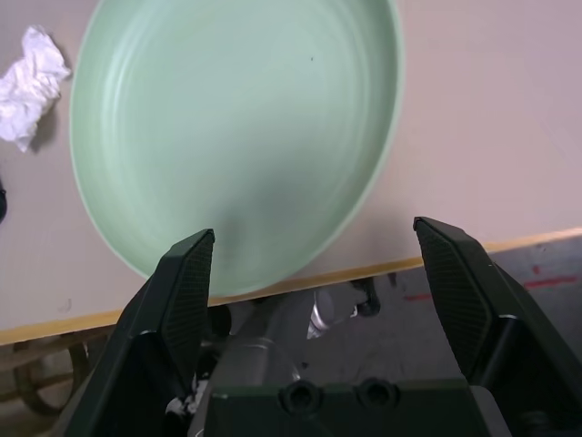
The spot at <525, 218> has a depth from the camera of 5 inches.
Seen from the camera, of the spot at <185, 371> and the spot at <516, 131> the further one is the spot at <516, 131>.
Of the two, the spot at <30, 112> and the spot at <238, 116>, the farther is the spot at <30, 112>.
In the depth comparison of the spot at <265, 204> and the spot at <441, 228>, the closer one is the spot at <441, 228>.
